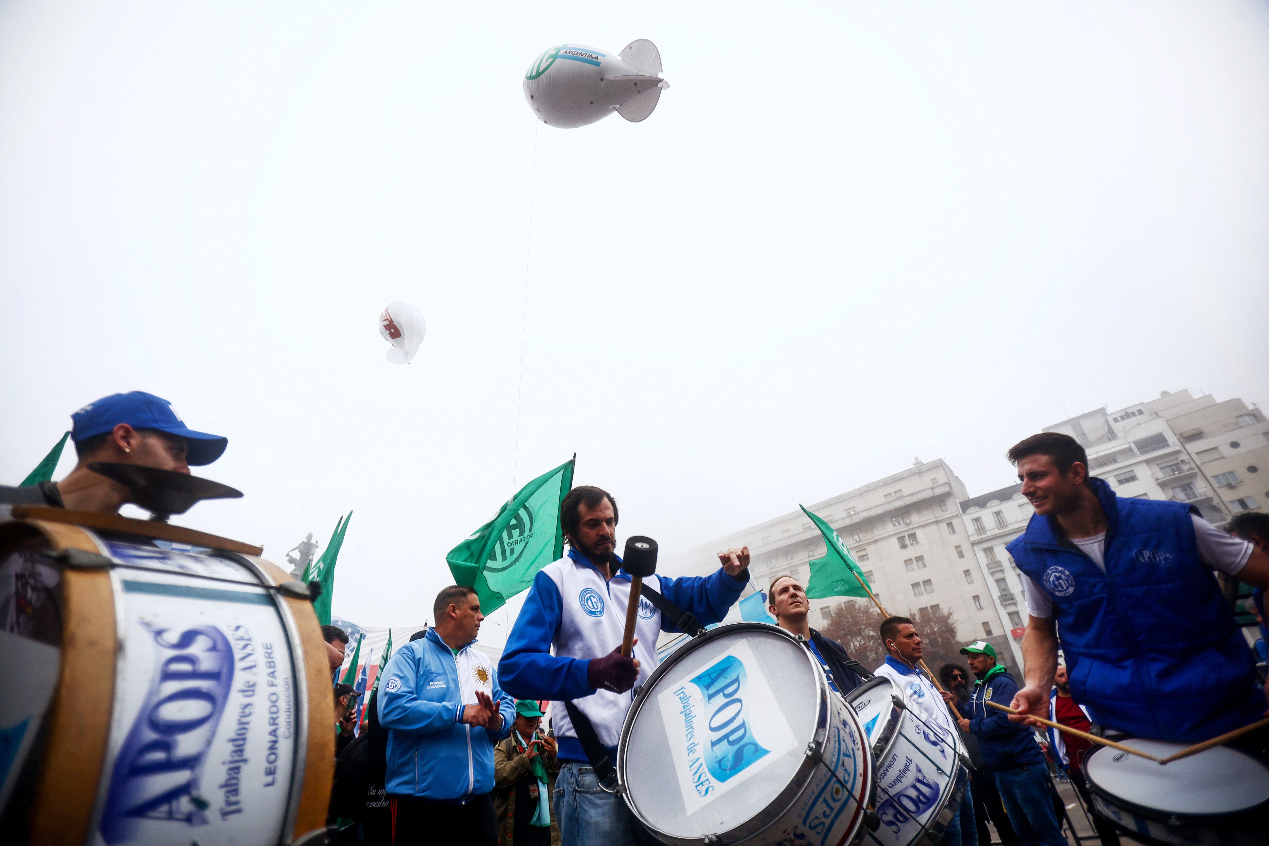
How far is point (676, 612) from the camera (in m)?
2.572
